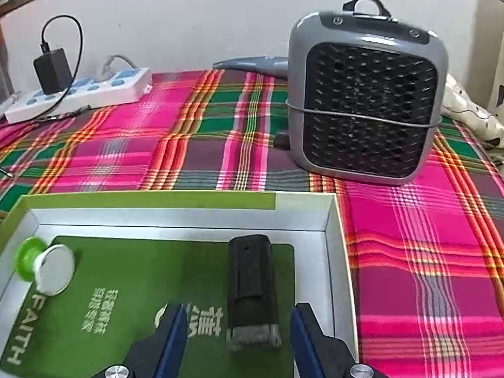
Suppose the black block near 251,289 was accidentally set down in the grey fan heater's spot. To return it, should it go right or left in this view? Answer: left
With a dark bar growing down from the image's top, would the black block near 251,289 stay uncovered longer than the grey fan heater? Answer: yes
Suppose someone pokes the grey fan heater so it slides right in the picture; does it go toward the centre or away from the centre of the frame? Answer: away from the centre
